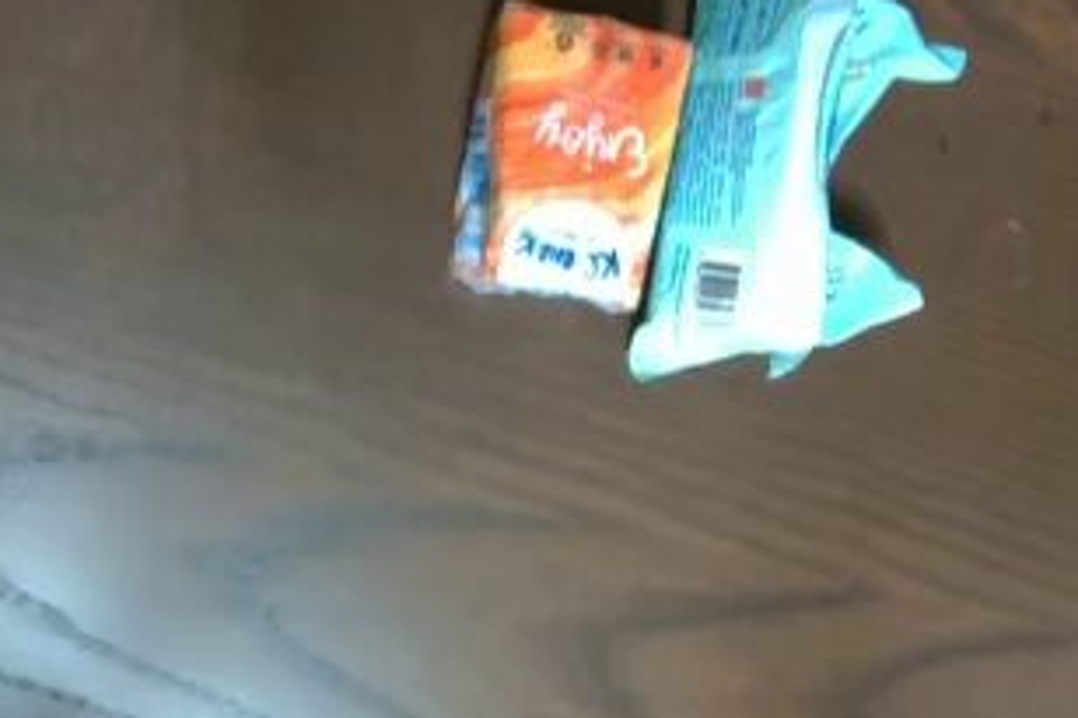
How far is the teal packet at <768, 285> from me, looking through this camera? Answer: Approximately 0.314 m
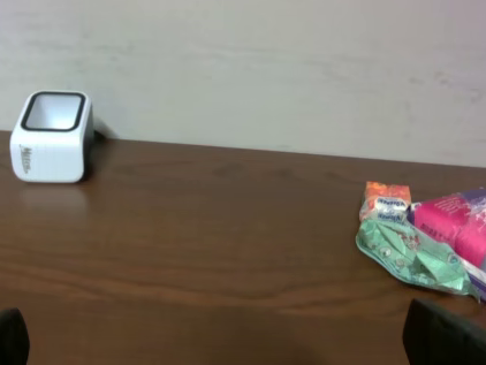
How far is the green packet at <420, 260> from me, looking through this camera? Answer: Approximately 0.334 m
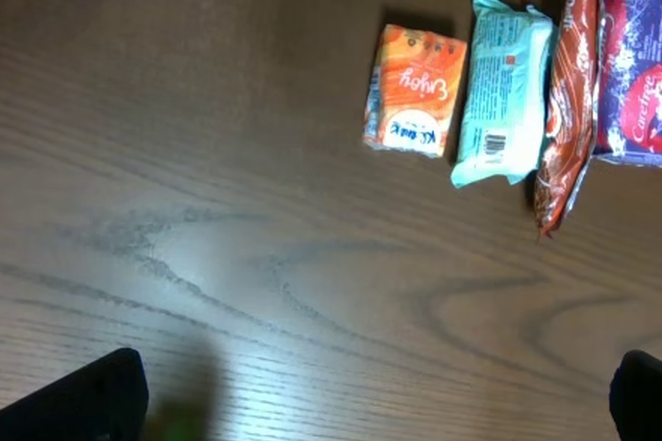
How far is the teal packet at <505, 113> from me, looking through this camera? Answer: Approximately 0.309 m
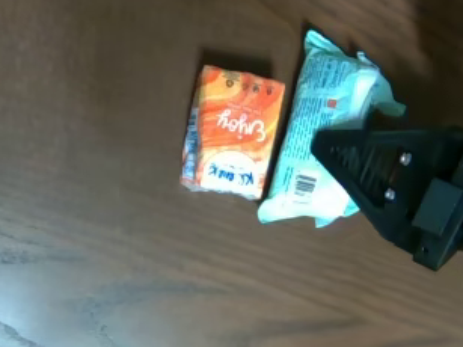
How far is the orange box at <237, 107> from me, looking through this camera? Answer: Approximately 0.297 m
